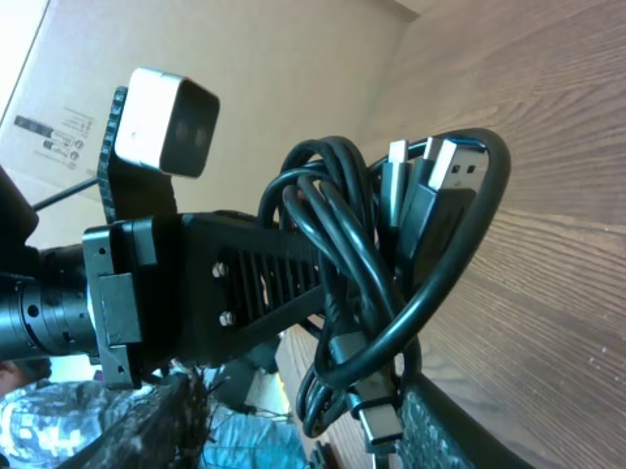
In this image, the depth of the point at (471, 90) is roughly 0.572 m.
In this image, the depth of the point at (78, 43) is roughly 0.795 m.
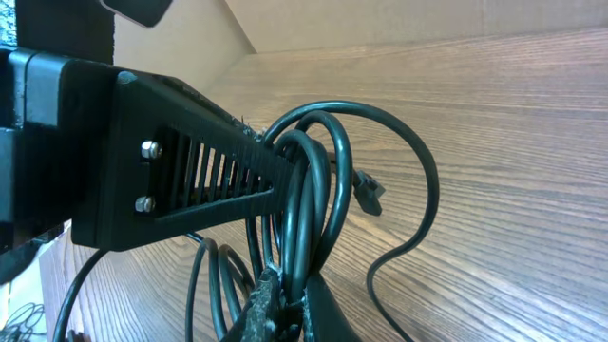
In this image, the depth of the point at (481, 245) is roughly 0.294 m.
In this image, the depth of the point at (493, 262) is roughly 0.280 m.
